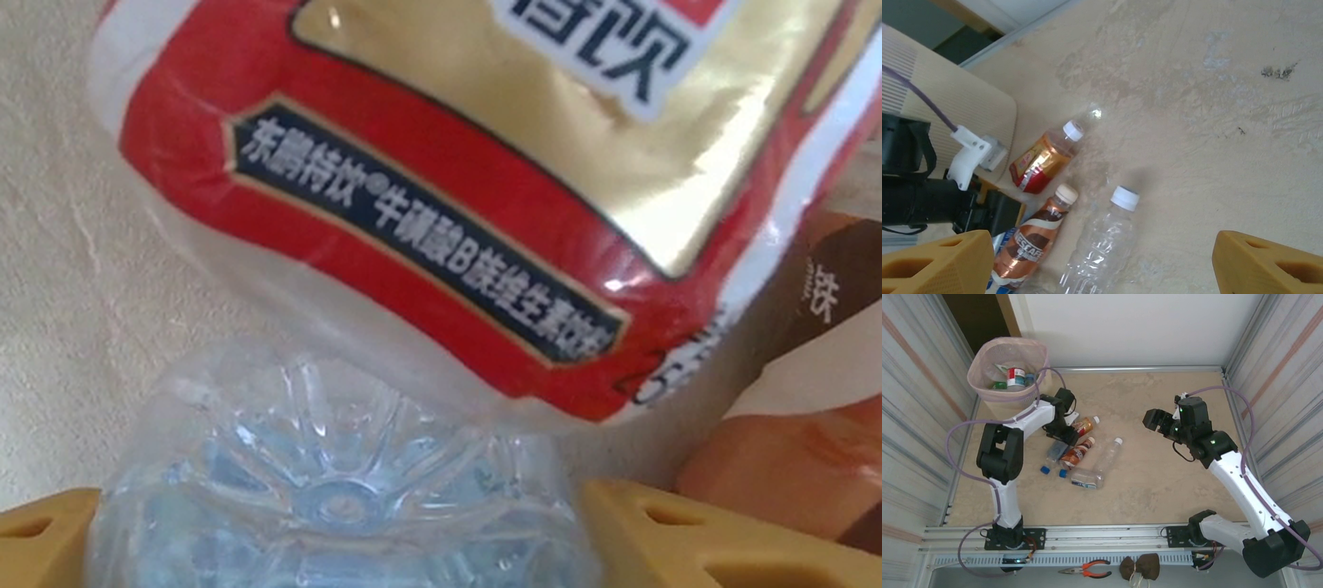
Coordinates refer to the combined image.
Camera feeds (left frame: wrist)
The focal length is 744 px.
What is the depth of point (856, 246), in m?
0.09
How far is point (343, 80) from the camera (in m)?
0.05
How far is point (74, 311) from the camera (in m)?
0.12
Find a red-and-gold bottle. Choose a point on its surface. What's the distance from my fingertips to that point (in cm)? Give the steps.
Where the fingertips would meet: at (341, 517), depth ~ 9.4 cm
Red-and-gold bottle: at (535, 82), depth ~ 4.6 cm
Forward = object depth - fingertip depth = 4.6 - 9.4 = -4.8 cm
Right of the fingertips ~ 1.2 cm
Down from the fingertips ~ -4.4 cm
Distance = sqrt(forward**2 + right**2 + down**2) = sqrt((-4.8)**2 + 1.2**2 + (-4.4)**2) = 6.6 cm
